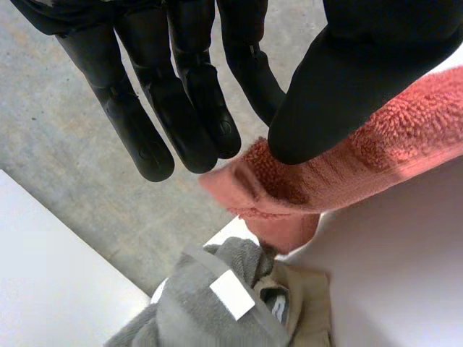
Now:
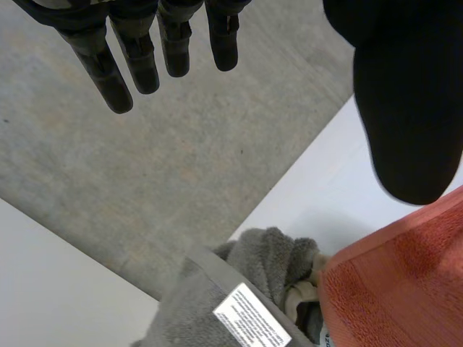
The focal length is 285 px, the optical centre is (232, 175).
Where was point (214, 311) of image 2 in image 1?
[210, 286]
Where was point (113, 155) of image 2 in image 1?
[121, 160]
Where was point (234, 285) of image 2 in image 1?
[223, 272]
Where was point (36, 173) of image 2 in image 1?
[52, 166]
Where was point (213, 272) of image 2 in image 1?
[209, 263]
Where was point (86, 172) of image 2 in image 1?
[95, 171]
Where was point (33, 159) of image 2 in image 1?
[51, 154]
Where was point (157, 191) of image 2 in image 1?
[153, 195]
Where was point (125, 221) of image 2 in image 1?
[122, 217]
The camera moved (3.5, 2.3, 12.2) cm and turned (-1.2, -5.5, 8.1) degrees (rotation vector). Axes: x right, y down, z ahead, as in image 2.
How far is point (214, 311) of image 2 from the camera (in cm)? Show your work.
In image 1: (210, 286)
Lens distortion: small
Corrected for the turn = (210, 286) rotated by (1.2, 5.5, -8.1) degrees = (253, 279)
Shift in x = 253 − 214 = 39 px
Pixels from centre = 253 − 232 = 21 px
Depth = (focal length × move right − pixels from centre × move ahead) ÷ shift = (285 × 3.5 − 21 × 12.2) ÷ 39 = (997.5 − 256.2) ÷ 39 = 741.3 ÷ 39 = 19.0 cm
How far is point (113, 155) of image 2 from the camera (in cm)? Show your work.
In image 1: (121, 160)
Lens distortion: small
Corrected for the turn = (121, 160) rotated by (1.2, 5.5, -8.1) degrees = (150, 168)
Shift in x = 150 − 113 = 37 px
Pixels from centre = 150 − 232 = -82 px
Depth = (focal length × move right − pixels from centre × move ahead) ÷ shift = (285 × 3.5 − (-82) × 12.2) ÷ 37 = (997.5 − (-1000.4)) ÷ 37 = 1997.9 ÷ 37 = 54.0 cm
